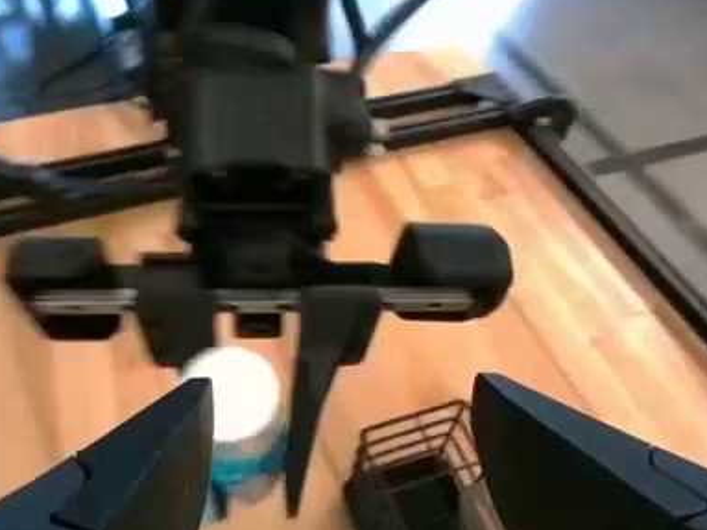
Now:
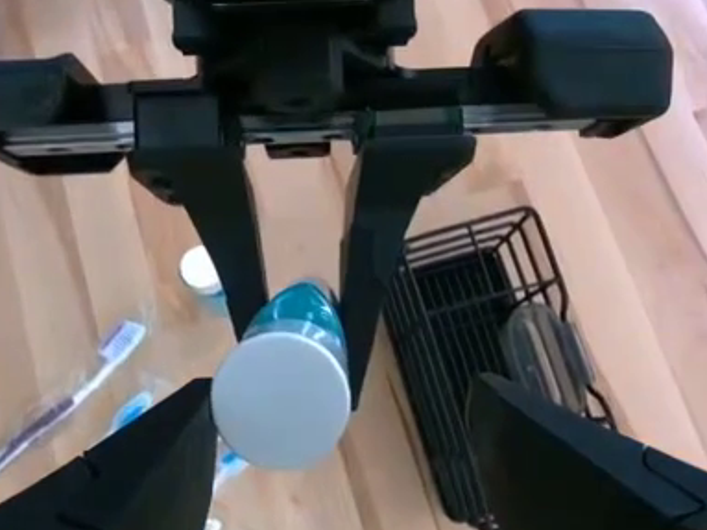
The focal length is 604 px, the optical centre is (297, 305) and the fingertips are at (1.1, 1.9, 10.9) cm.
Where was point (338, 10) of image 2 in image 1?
[286, 212]
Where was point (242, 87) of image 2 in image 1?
[221, 262]
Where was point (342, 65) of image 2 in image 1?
[289, 249]
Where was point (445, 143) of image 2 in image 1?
[363, 295]
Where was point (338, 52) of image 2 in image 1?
[286, 240]
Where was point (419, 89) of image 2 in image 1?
[343, 272]
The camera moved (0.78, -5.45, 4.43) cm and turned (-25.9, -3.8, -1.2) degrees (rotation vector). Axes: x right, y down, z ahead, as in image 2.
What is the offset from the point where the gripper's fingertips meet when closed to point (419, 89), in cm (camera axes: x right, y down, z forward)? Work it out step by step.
In image 1: (343, 272)
Lens distortion: small
Corrected for the turn = (343, 272) rotated by (25.9, 3.8, 1.2) degrees = (398, -30)
Shift in y = -30 - 89 = -119 px
Pixels from centre = -30 - 305 = -335 px
Depth = (focal length * move down - pixels from centre * move ahead) / shift = (604 * (-5.45) - (-335) * 4.43) / (-119) = (-3291.8 - (-1484.05)) / (-119) = -1807.75 / (-119) = 15.2 cm
Right of the camera = (x - centre x) * depth / focal length = (419 - 297) * 15.2 / 604 = 3.1 cm
Down from the camera = (y - centre y) * depth / focal length = (89 - 305) * 15.2 / 604 = -5.4 cm
Offset = (right, down, depth) - fingertips = (3.1, -5.4, 15.2) - (1.1, 1.9, 10.9) = (2.0, -7.3, 4.3) cm
Between the fingers? no
